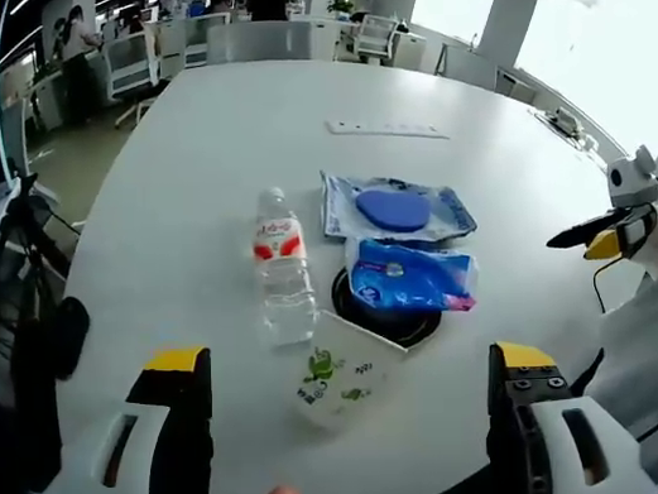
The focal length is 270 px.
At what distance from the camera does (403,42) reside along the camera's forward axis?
2486 millimetres

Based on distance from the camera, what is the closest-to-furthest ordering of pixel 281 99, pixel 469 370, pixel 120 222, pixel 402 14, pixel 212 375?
1. pixel 212 375
2. pixel 469 370
3. pixel 120 222
4. pixel 281 99
5. pixel 402 14

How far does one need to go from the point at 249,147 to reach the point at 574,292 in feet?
2.057

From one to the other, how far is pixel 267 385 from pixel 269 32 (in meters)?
1.135

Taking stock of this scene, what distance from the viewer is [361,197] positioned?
36.0 cm

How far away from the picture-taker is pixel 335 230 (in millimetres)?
322

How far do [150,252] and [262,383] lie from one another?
8.18 inches

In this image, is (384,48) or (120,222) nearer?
(120,222)

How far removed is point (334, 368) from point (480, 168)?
0.514m

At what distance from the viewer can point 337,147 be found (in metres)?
0.453

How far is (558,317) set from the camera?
280 mm

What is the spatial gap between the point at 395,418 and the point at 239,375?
5.86 inches

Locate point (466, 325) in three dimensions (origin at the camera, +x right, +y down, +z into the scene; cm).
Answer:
(15.7, 9.3, 27.0)

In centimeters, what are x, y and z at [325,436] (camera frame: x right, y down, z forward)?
(-0.7, 16.7, 19.2)

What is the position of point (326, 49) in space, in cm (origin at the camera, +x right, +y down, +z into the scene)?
(-7.6, -227.3, 248.6)

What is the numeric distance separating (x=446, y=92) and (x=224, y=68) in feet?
2.694

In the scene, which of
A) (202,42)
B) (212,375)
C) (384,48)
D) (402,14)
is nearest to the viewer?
(212,375)

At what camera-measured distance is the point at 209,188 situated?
356 millimetres

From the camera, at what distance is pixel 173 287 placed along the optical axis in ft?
0.849

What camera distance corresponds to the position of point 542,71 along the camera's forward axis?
152.4 cm

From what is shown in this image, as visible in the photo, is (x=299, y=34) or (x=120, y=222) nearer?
(x=120, y=222)

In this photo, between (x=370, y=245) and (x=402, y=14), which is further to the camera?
(x=402, y=14)

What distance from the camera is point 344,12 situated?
2.442m
